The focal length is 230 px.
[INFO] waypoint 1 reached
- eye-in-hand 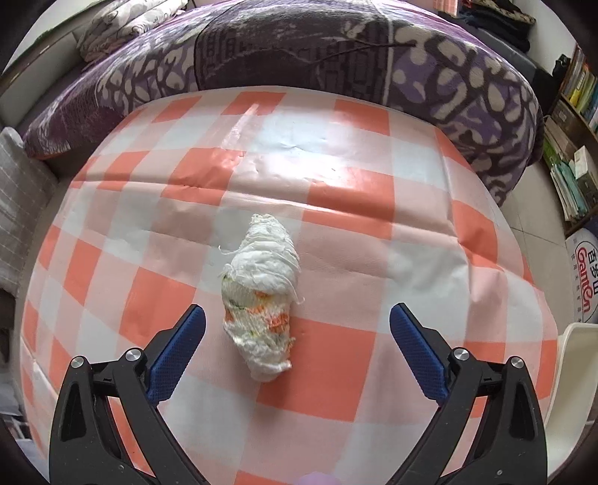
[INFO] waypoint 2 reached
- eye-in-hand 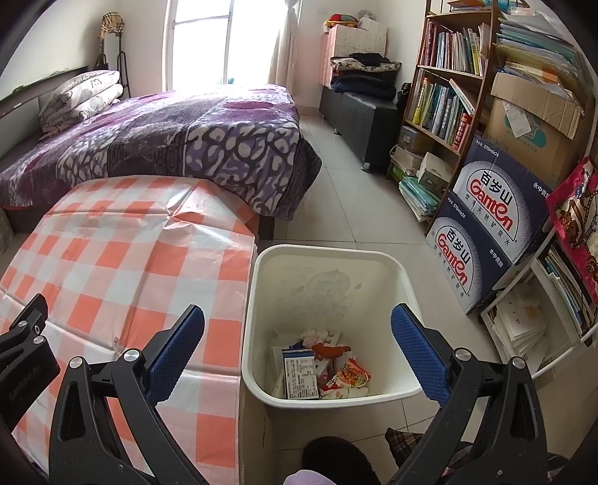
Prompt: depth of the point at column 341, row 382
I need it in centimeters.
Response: 35.2 centimeters.

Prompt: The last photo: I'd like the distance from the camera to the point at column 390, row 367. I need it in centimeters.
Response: 30.1 centimeters.

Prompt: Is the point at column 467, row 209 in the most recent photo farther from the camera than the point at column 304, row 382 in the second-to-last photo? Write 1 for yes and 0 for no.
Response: 1

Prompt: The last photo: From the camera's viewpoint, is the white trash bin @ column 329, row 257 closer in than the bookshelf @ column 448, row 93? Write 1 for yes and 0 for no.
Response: 1

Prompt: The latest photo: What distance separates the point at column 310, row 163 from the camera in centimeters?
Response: 57.2 centimeters.

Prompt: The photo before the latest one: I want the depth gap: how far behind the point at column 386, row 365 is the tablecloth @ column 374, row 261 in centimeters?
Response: 2.1 centimeters.

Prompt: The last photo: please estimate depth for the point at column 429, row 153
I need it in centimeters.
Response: 80.7 centimeters.

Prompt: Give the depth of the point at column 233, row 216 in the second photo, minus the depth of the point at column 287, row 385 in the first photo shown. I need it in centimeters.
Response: 30.4 centimeters.

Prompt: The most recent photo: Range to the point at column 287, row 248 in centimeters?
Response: 33.2 centimeters.

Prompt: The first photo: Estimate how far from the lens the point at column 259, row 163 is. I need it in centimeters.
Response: 16.0 centimeters.

